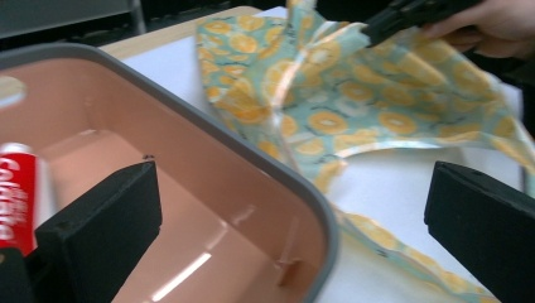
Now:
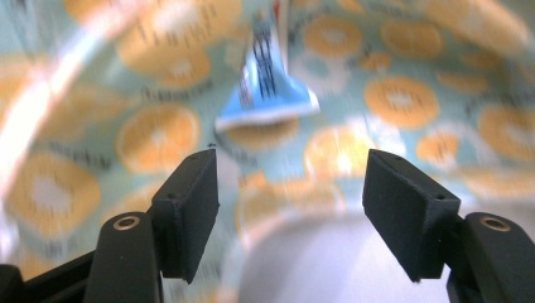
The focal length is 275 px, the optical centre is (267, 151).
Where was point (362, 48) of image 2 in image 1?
[373, 98]
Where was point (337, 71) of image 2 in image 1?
[362, 106]
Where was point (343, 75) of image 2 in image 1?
[365, 108]
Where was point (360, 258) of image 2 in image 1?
[388, 181]
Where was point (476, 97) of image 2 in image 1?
[434, 123]
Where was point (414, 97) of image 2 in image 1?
[403, 121]
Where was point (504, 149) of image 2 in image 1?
[450, 146]
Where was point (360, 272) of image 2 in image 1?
[389, 187]
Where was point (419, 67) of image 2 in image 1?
[404, 109]
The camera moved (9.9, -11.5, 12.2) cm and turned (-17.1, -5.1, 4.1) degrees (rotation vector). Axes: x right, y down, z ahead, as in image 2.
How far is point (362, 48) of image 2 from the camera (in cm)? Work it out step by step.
In image 1: (373, 98)
Lens distortion: small
With the camera's turn undone = (373, 98) rotated by (17.1, 5.1, -4.1) degrees = (409, -10)
Parallax in y = -10 - 48 = -58 px
Pixels from centre = -10 - 151 = -161 px
Depth = (focal length * move down - pixels from centre * move ahead) / parallax = (275 * (-11.5) - (-161) * 12.2) / (-58) = (-3162.5 - (-1964.2)) / (-58) = -1198.3 / (-58) = 20.7 cm
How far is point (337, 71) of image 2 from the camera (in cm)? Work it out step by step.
In image 1: (362, 106)
Lens distortion: small
With the camera's turn undone = (362, 106) rotated by (17.1, 5.1, -4.1) degrees = (395, 2)
Parallax in y = 2 - 71 = -69 px
Pixels from centre = 2 - 151 = -149 px
Depth = (focal length * move down - pixels from centre * move ahead) / parallax = (275 * (-11.5) - (-149) * 12.2) / (-69) = (-3162.5 - (-1817.8)) / (-69) = -1344.7 / (-69) = 19.5 cm
